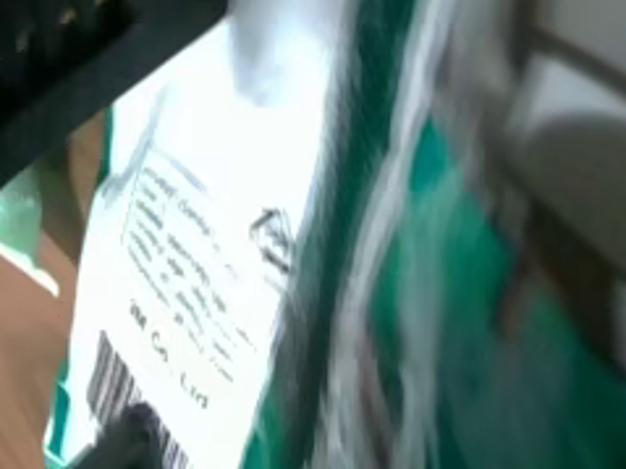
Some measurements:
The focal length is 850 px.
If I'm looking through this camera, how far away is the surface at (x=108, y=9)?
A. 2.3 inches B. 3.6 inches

B

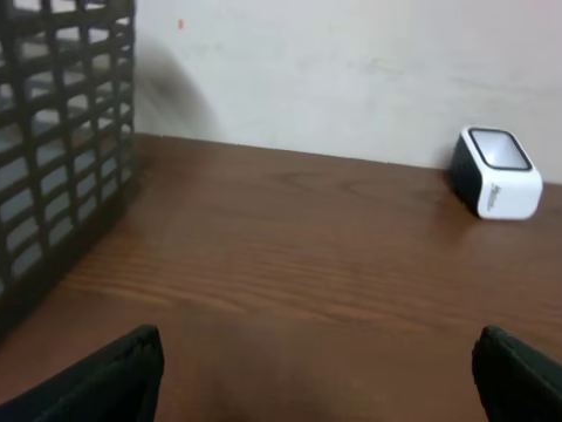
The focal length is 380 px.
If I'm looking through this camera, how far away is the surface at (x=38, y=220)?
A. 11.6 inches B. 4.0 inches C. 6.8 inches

A

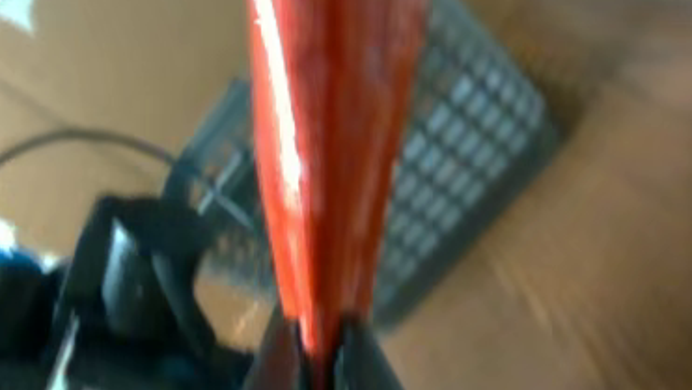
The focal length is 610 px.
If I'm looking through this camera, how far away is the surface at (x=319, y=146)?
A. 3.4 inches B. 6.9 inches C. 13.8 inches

A

